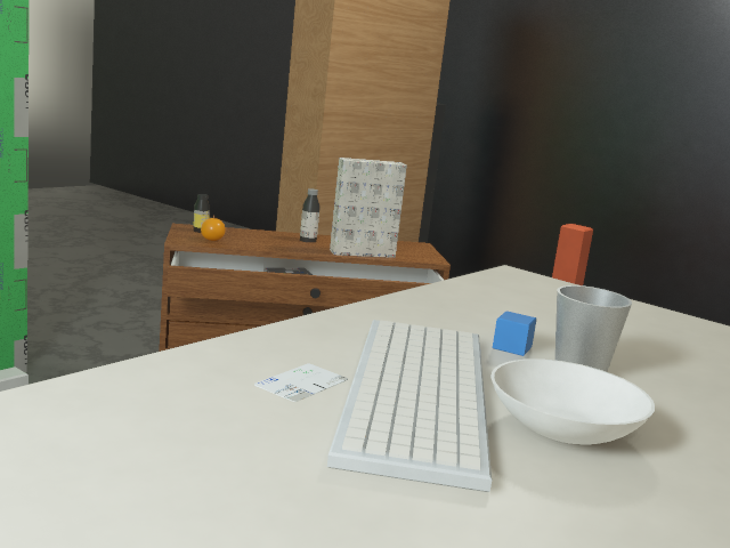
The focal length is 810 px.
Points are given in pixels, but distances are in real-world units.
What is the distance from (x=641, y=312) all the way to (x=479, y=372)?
0.47 metres

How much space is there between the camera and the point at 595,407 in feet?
2.64

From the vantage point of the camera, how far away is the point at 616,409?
2.597 feet

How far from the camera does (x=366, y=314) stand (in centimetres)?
105.0

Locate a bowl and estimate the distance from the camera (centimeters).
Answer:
(570, 400), 81.9 centimeters

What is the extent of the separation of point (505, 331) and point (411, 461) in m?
0.35

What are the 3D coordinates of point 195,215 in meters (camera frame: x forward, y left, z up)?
(2.388, 0.497, 0.172)

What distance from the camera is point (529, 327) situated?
0.95 metres

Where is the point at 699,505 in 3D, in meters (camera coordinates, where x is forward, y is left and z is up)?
(0.657, -0.271, -0.187)

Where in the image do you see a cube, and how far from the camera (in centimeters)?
[514,333], 95.8 centimeters

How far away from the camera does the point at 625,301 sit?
3.005 ft

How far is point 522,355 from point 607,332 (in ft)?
0.37

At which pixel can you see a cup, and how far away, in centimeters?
(589,324), 88.2 centimeters

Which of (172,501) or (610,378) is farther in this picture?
(610,378)

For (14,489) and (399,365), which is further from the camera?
(399,365)

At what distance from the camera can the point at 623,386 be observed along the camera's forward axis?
802 mm

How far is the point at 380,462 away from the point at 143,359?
306mm

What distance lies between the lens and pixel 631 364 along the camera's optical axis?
38.36 inches

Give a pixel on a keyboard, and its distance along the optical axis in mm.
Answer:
[416, 409], 744 mm

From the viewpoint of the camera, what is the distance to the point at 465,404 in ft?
2.49
